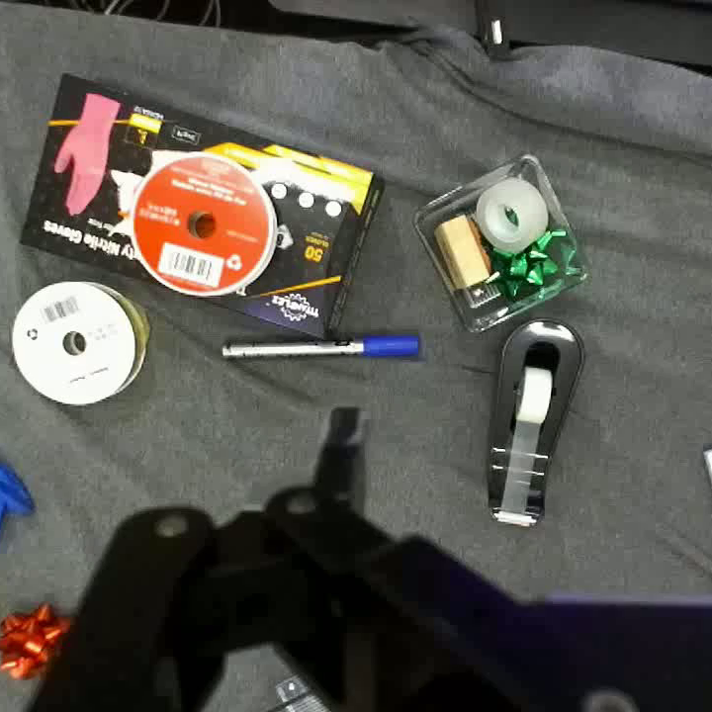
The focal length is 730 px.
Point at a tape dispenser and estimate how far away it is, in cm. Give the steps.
Location: (541, 359)
Opposite edges: (501, 521), (551, 320)
Size in the image = sqrt((551 - 501)^2 + (521 - 320)^2) = 207 px
Actual size ≈ 16.2 cm
Distance = focal length * actual size / size in the image = 730 * 16.2 / 207 = 57.1 cm
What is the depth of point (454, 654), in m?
0.08
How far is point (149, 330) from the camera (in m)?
0.61
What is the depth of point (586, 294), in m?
0.61
